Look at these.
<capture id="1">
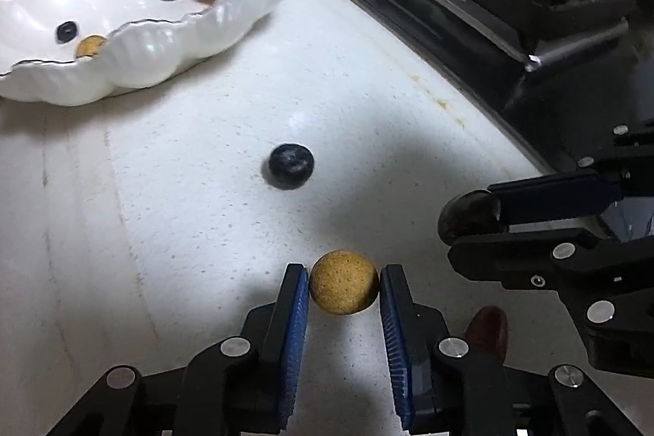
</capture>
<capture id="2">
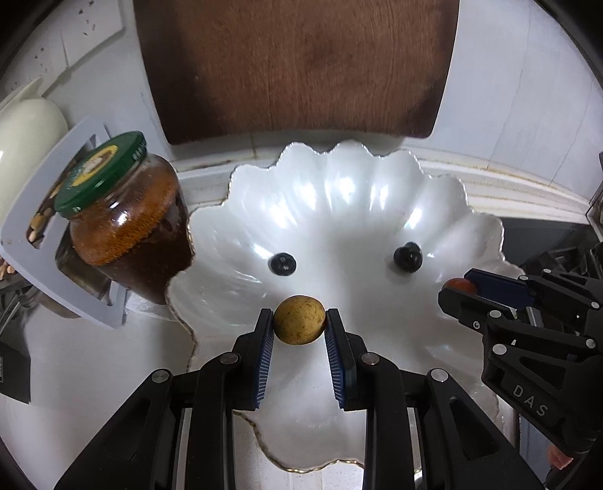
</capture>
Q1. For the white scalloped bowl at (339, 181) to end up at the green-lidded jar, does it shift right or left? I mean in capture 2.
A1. left

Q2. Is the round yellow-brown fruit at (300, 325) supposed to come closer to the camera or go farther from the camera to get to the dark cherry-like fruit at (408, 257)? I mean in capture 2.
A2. farther

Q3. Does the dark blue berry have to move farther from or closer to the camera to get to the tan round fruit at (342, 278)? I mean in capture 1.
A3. closer

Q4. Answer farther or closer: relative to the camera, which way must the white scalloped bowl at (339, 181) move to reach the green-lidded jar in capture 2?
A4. closer

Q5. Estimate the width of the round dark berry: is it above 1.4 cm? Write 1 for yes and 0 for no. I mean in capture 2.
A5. 1

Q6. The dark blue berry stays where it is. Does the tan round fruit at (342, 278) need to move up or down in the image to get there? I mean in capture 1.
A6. up

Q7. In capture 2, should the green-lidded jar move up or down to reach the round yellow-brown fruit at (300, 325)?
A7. down

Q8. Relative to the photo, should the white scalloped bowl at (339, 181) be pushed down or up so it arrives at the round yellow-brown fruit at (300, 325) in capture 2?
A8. down

